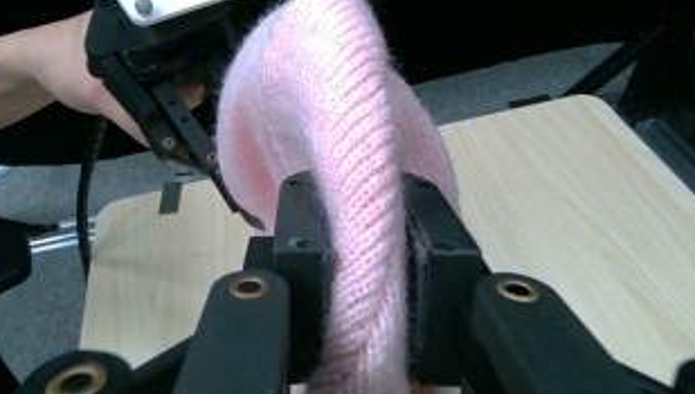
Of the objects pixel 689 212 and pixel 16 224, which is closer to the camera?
pixel 689 212

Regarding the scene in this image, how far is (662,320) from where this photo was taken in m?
0.424

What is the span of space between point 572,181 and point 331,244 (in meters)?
0.499

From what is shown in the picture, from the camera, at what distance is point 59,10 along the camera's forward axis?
960 mm

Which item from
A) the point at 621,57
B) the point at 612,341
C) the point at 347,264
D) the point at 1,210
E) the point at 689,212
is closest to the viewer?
the point at 347,264

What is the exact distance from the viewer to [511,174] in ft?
1.746

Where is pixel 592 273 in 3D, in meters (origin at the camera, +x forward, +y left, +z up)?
(0.455, -0.215, -0.067)

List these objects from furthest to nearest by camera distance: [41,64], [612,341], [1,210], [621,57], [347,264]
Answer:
[1,210] > [621,57] > [612,341] > [41,64] > [347,264]

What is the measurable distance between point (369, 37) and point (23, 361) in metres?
1.389

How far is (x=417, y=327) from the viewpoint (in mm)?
82

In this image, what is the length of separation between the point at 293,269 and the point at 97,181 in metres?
1.548

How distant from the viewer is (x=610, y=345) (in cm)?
41.3

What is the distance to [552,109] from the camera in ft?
1.934

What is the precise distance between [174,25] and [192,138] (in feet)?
0.195

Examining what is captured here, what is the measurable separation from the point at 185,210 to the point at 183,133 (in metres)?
0.313

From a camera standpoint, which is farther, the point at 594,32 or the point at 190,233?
the point at 594,32

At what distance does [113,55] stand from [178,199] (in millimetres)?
337

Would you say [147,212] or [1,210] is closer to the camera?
[147,212]

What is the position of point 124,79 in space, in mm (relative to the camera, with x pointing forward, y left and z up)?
(220, 105, 55)

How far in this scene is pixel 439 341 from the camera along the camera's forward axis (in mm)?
81

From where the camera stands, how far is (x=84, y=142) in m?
1.275

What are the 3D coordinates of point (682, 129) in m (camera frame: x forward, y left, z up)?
(1.427, -0.926, 0.190)

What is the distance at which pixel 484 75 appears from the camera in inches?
60.98
